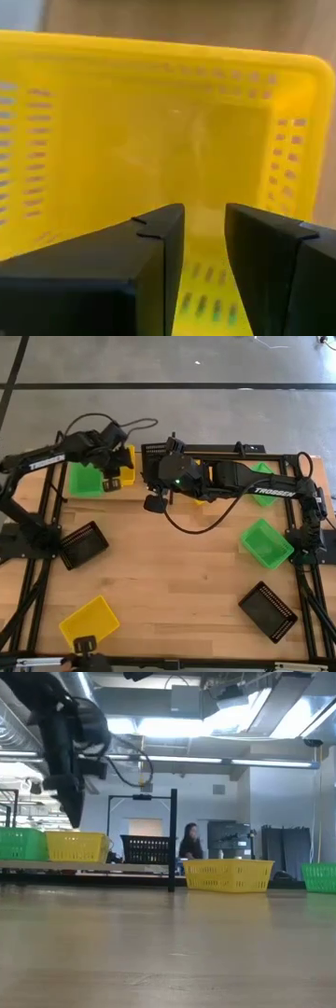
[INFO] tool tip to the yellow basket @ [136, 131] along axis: 4 inches
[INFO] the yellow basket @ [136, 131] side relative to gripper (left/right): Left
